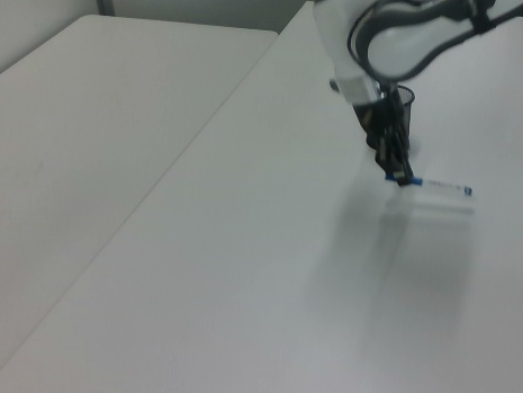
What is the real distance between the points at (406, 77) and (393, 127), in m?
0.196
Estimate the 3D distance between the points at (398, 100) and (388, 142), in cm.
6.6
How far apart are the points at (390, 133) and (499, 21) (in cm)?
28.4
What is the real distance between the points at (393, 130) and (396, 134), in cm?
1.4
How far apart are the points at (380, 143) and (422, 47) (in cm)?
23.3
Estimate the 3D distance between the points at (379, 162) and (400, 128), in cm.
7.7
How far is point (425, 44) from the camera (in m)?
0.877
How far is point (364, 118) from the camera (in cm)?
107.3
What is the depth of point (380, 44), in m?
0.886
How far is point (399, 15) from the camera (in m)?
0.875
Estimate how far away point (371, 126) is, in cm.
107.5
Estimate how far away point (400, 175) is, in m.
1.134
